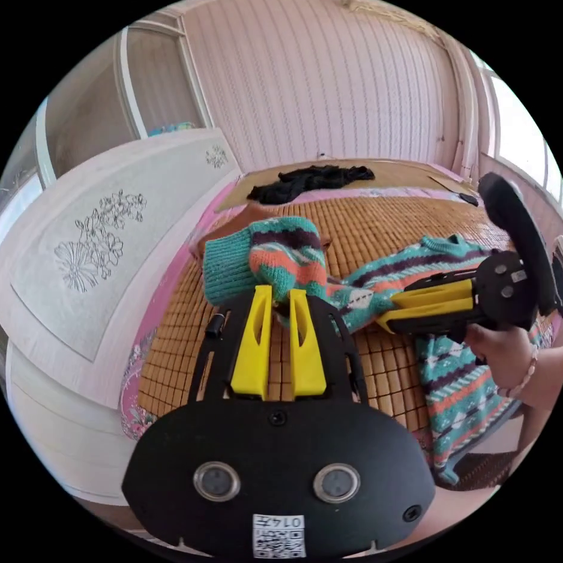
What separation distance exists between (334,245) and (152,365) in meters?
0.63

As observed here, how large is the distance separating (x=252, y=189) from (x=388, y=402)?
3.451 ft

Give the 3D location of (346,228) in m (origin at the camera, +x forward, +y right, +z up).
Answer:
(0.540, 0.221, 0.181)

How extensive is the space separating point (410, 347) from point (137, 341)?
73.0cm

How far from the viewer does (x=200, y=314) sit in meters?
0.42

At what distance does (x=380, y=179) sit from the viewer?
0.85 metres

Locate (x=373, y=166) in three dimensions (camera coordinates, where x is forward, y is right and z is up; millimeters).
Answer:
(1054, 733, 929)

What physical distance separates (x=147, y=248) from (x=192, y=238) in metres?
0.25

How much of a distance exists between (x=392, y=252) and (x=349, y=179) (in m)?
0.68

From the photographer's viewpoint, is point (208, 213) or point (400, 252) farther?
point (208, 213)

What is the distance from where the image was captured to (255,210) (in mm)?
491

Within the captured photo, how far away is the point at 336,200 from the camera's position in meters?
0.70

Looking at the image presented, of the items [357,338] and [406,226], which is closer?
[357,338]

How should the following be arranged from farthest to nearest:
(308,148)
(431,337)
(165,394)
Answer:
(308,148)
(165,394)
(431,337)

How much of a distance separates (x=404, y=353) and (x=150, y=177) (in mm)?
1004

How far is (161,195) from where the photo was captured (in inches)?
22.32

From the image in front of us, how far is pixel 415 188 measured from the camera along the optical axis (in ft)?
2.36

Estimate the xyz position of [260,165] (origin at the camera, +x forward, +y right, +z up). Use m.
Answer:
(1.497, -0.222, 1.196)

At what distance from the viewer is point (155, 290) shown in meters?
0.53

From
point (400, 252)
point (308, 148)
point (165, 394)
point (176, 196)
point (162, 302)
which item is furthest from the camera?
point (308, 148)

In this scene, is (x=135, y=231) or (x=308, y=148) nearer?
(x=135, y=231)

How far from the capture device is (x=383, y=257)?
419mm

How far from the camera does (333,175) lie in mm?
837
